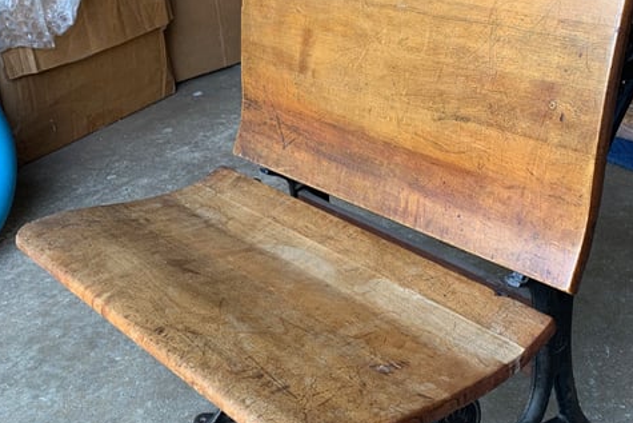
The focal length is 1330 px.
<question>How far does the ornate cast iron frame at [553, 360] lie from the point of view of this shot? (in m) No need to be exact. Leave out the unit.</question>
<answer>1.3</answer>
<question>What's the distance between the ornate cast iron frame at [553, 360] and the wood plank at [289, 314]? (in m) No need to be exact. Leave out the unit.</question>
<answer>0.3</answer>
